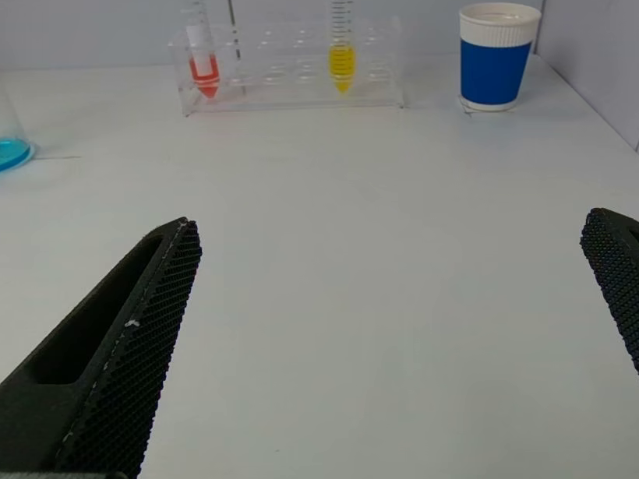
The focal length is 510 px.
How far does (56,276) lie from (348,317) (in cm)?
20.1

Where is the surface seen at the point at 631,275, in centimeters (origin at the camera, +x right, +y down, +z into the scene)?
(6.3, 0.7, 9.9)

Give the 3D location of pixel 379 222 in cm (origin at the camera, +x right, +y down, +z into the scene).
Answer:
(4.5, -1.3, 37.6)

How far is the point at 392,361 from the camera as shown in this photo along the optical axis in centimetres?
27.2

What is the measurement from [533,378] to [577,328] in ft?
0.158

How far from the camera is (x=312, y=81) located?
1.758 ft

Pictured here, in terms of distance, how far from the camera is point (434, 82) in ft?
1.936

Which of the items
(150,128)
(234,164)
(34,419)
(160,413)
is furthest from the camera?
(150,128)

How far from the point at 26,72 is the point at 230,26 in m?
0.283

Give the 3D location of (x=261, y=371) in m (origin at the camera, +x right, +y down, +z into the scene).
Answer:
(-0.031, 0.071, 0.274)

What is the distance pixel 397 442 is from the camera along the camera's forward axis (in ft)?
0.767

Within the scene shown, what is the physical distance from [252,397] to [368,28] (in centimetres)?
54.2

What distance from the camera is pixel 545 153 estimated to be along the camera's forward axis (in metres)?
0.442

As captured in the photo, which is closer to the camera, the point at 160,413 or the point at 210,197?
the point at 160,413

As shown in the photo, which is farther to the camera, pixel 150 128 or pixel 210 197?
pixel 150 128

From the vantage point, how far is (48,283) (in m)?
0.346

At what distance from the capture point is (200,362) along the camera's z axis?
282 mm

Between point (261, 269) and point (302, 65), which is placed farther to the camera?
point (302, 65)

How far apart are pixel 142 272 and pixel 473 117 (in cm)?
46.6

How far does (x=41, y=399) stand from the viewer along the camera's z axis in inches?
3.01

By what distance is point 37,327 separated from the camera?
31.4cm

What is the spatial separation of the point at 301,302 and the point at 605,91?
39.1cm

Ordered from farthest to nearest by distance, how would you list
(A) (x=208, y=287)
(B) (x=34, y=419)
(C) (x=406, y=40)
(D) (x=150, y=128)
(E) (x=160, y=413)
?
(C) (x=406, y=40)
(D) (x=150, y=128)
(A) (x=208, y=287)
(E) (x=160, y=413)
(B) (x=34, y=419)
